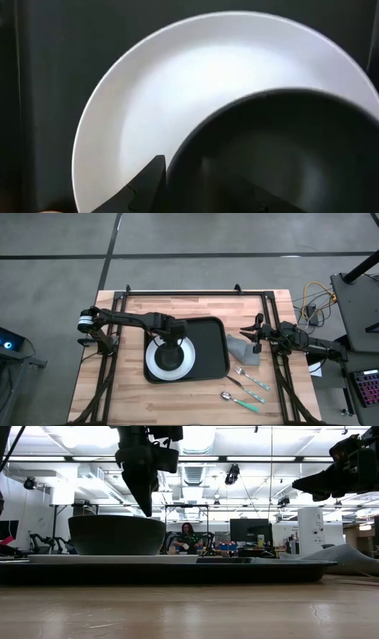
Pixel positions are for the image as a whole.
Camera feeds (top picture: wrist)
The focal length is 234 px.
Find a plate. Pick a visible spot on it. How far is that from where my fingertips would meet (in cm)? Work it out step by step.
Where the fingertips would meet: pixel (184, 165), depth ≈ 11.0 cm
Plate: pixel (145, 94), depth ≈ 22.5 cm
Forward = object depth - fingertip depth = 22.5 - 11.0 = 11.5 cm
Right of the fingertips ≈ -2.6 cm
Down from the fingertips ≈ -4.8 cm
Distance = √(forward² + right² + down²) = √(11.5² + (-2.6)² + (-4.8)²) = 12.7 cm
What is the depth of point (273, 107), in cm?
16.7
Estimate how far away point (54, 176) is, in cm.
24.7
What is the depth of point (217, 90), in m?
0.230
